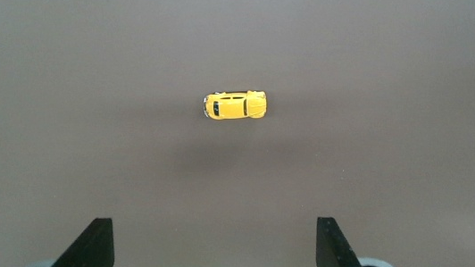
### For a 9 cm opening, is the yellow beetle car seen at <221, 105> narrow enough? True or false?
True.

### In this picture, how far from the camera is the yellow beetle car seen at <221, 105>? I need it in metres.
0.591 m.

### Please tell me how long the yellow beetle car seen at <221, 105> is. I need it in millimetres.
108 mm.

